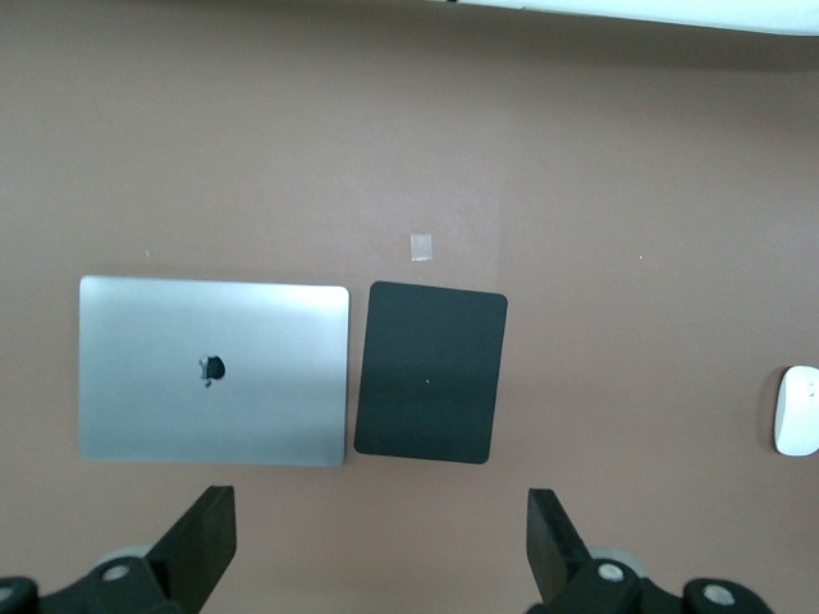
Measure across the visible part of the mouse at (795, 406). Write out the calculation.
True size ≈ 11.4 cm
Endpoints: (795, 366), (795, 457)
Size in the image = 457 - 366 = 91 px
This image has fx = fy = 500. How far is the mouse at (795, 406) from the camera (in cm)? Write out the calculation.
Depth = focal length · true size / size in the image = 500 · 11.4 / 91 = 62.6 cm
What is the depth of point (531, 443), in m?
0.599
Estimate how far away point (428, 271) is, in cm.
58.0
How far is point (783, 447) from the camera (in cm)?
60.4
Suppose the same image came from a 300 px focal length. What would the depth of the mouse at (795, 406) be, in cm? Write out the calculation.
Depth = focal length · true size / size in the image = 300 · 11.4 / 91 = 37.6 cm
